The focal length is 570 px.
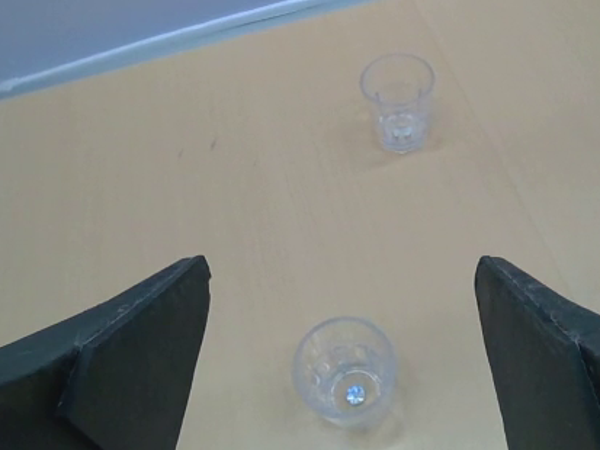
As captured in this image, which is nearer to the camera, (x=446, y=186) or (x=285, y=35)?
(x=446, y=186)

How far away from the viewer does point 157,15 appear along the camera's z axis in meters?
0.67

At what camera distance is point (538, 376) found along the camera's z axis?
0.320 feet

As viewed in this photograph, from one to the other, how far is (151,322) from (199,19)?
632mm

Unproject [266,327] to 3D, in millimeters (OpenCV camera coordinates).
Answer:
(-25, 80, 453)

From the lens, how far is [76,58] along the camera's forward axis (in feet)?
2.29

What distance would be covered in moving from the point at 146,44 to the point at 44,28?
0.353ft

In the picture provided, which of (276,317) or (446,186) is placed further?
(446,186)

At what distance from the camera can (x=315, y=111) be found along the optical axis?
569 mm

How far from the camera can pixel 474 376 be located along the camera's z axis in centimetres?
39.7

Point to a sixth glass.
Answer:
[346,373]

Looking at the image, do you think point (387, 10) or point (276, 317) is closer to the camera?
point (276, 317)

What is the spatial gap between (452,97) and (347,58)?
0.13m

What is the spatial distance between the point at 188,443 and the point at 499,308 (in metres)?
0.34

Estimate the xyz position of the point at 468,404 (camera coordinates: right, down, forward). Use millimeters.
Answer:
(118, 125, 389)

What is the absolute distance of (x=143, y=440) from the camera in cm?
11.2

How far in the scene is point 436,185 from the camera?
0.49 meters

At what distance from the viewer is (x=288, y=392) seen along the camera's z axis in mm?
422
